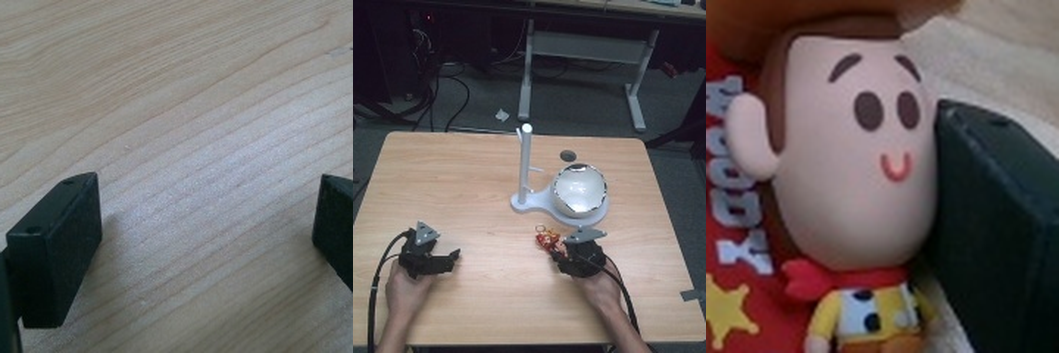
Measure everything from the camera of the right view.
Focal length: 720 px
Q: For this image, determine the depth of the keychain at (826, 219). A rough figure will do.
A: 8cm.
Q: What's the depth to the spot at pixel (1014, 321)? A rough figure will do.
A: 8cm.
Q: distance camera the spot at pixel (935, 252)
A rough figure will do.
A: 10cm.
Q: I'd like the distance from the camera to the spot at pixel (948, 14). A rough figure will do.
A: 13cm.
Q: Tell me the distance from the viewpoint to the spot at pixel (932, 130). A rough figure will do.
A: 9cm.
